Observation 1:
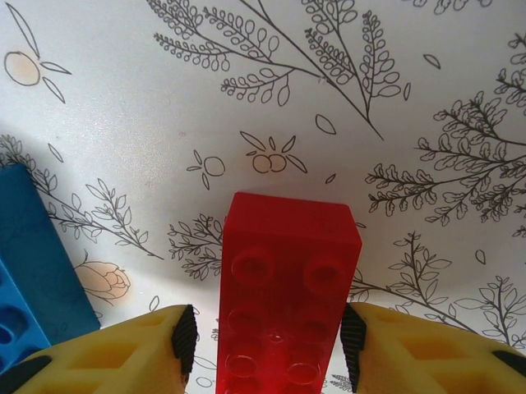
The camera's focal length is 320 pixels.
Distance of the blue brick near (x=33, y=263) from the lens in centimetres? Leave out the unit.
8.9
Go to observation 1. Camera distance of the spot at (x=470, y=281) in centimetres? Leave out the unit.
9.7
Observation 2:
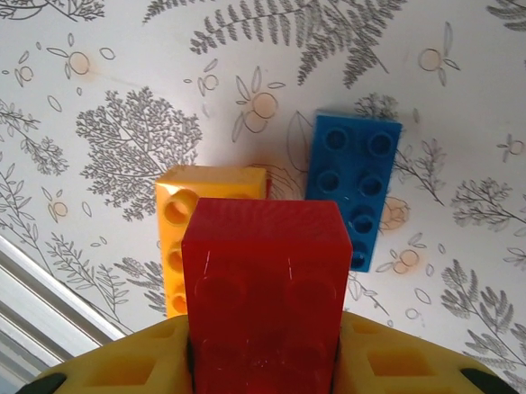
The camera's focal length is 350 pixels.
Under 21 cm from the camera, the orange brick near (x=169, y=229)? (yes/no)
yes
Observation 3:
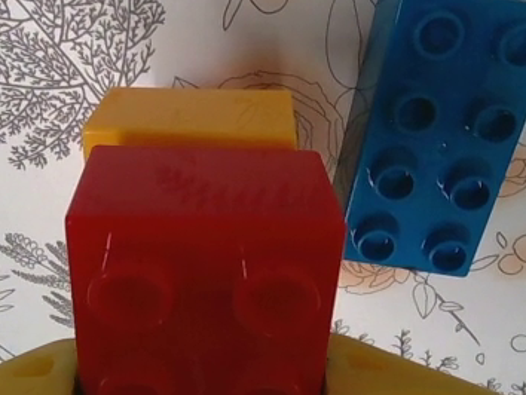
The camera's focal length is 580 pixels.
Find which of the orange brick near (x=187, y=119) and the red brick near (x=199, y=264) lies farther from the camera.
orange brick
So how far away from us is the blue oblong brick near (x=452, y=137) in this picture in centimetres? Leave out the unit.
12.5
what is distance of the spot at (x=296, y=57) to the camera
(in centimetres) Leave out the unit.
13.7
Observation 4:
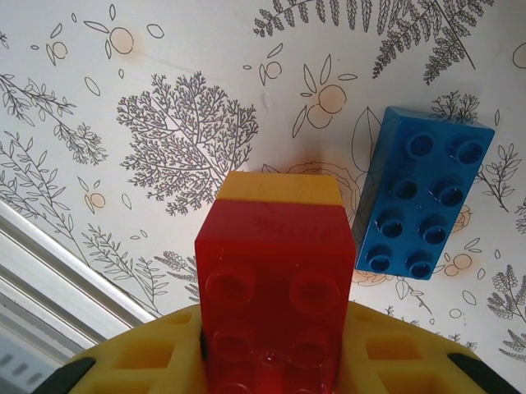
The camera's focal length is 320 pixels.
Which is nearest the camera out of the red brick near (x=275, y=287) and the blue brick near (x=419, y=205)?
red brick
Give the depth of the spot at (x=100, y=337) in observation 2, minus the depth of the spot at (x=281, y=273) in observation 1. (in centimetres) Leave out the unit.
12.6
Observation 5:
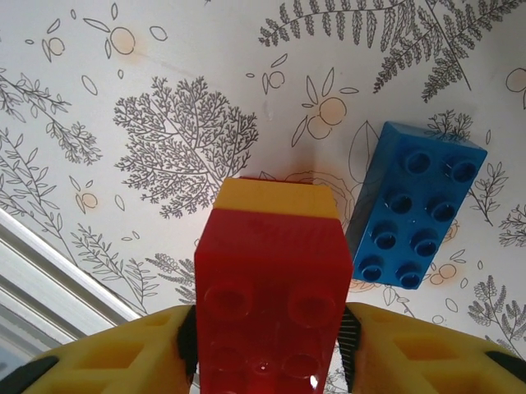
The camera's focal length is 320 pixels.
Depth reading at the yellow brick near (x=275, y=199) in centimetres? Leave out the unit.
9.1
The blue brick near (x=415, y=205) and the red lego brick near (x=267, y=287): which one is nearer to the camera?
red lego brick
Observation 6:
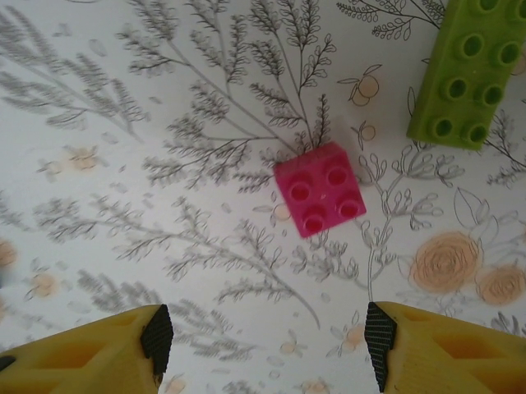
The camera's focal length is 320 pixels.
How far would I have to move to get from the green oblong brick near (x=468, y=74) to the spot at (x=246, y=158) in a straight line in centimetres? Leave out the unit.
10.0
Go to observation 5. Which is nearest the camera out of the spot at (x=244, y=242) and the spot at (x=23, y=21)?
spot at (x=244, y=242)
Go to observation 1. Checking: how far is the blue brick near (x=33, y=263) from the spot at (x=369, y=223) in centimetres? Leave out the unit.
9.5
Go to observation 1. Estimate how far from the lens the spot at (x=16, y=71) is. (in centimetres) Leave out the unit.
7.8
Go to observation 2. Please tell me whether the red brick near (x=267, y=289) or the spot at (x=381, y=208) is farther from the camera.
spot at (x=381, y=208)
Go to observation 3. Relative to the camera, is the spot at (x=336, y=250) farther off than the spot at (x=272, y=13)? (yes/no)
no
